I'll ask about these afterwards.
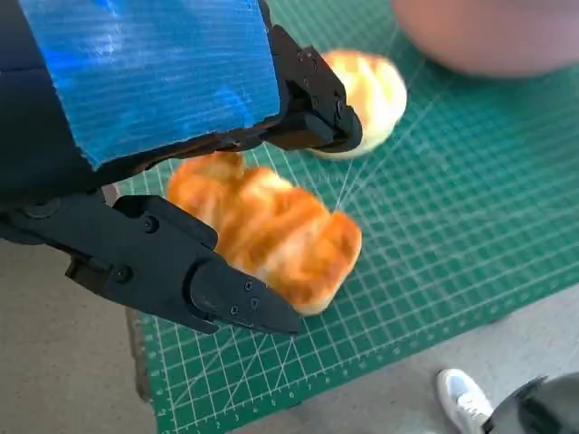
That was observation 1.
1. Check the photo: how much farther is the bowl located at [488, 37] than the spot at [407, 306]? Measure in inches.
roughly 1.2 inches
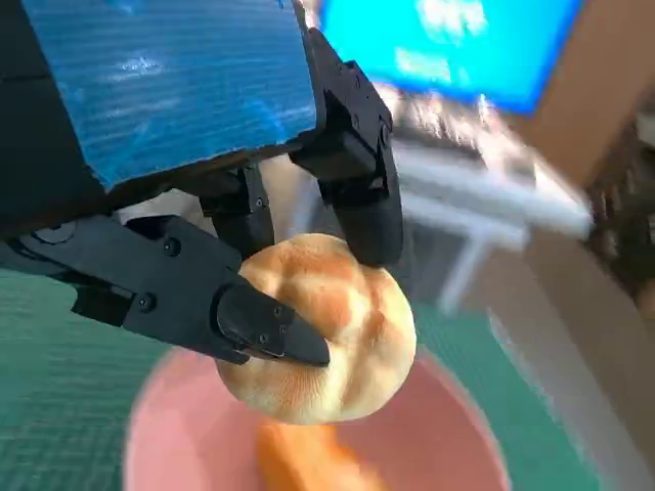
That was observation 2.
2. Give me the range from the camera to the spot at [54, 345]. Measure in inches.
roughly 12.7 inches
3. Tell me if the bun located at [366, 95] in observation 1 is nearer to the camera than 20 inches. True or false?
true
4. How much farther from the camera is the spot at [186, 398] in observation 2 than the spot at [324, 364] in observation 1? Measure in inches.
1.6 inches
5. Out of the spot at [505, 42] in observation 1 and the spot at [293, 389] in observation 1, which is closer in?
the spot at [293, 389] in observation 1
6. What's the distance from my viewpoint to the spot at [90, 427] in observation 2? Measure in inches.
roughly 10.9 inches
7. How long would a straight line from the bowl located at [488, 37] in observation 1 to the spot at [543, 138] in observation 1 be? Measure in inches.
roughly 3.2 inches
